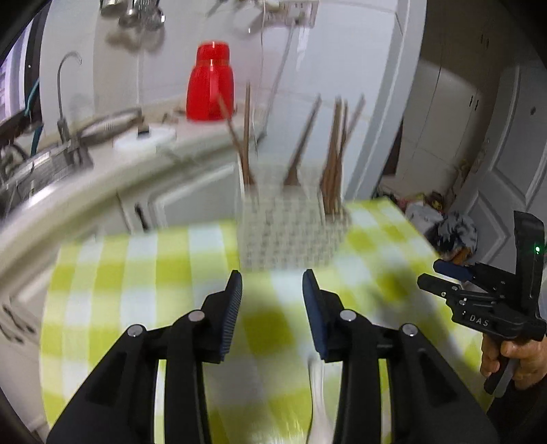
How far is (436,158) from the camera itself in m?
1.586

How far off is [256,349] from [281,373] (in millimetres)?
42

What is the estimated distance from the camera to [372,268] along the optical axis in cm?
34.3

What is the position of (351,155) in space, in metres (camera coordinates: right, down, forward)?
(0.202, -0.177, 0.490)

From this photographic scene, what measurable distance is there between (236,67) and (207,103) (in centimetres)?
22.1

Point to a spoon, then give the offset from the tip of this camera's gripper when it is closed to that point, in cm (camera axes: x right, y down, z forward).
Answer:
(318,393), offset (5.3, 15.9, 5.1)

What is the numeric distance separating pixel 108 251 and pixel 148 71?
0.641 m

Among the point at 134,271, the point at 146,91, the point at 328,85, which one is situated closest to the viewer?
the point at 134,271

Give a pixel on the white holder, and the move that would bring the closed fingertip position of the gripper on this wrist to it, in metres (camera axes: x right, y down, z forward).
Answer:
(287,232), offset (0.018, -0.026, 0.119)

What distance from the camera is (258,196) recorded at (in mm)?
205

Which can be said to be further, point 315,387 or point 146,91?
point 146,91

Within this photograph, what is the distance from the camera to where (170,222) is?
511 mm

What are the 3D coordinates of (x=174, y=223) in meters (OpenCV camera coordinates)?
(-0.264, -0.003, 0.525)

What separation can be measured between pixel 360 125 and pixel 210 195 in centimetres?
44.9

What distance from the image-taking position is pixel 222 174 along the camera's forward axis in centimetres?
59.0

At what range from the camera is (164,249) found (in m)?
0.311

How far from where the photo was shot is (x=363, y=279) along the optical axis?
1.057 ft

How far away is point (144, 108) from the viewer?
56.2 cm

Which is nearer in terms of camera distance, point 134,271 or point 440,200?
point 134,271
